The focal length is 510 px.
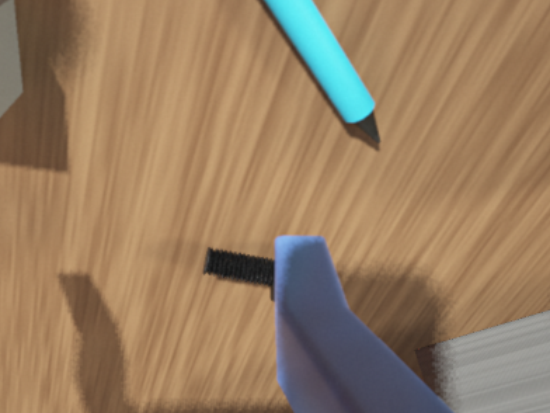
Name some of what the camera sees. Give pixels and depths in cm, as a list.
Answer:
- bolt [240, 267]: 13.7 cm

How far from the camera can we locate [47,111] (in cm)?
11.9

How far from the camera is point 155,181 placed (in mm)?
132

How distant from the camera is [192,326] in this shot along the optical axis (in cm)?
16.6

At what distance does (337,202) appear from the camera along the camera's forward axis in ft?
0.455
